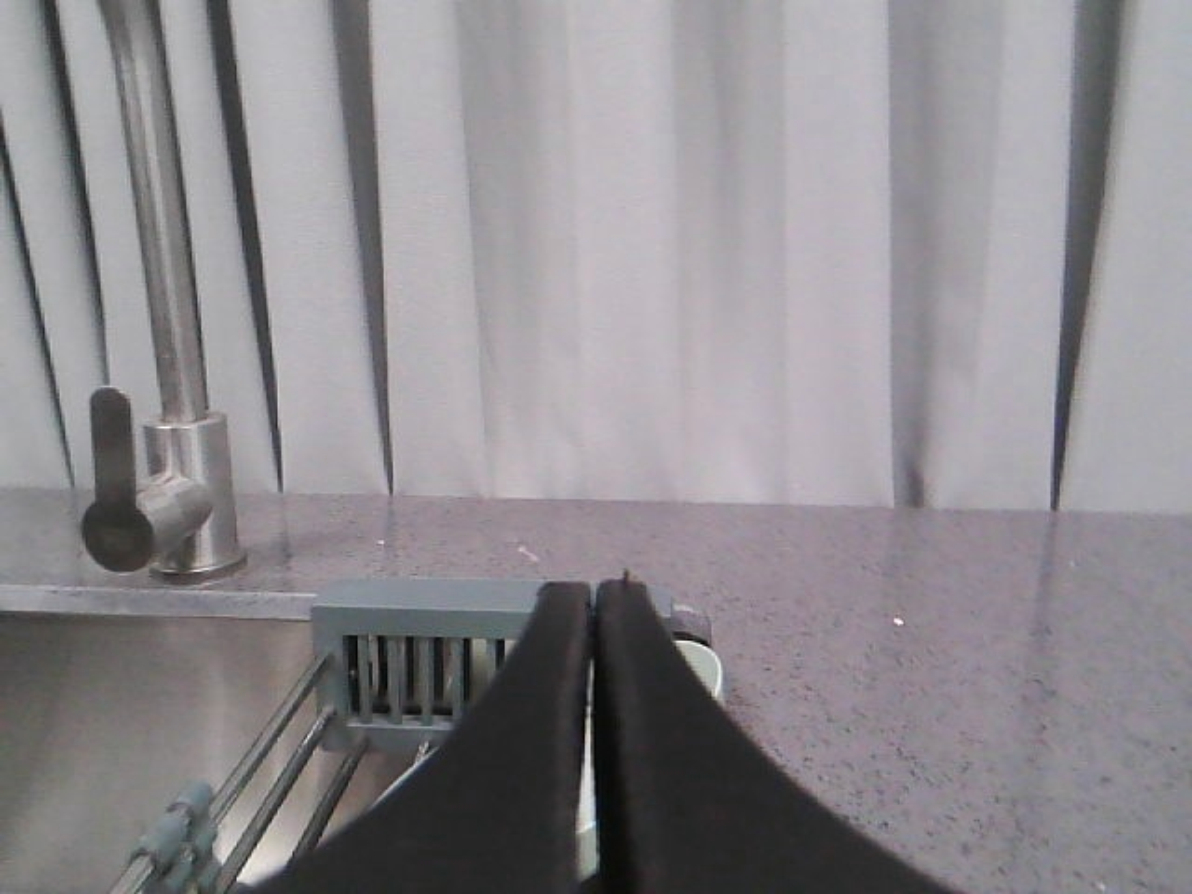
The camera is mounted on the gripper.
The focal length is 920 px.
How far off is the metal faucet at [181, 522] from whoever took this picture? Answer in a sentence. Seen from the camera, the metal faucet at [181, 522] lies at a depth of 19.4 in.
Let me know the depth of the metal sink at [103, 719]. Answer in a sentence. The camera is separated from the metal sink at [103, 719] by 20.7 in.
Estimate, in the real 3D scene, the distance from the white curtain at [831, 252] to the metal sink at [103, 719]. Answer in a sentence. A string stretched from the white curtain at [831, 252] to the metal sink at [103, 719] would measure 20.7 in.
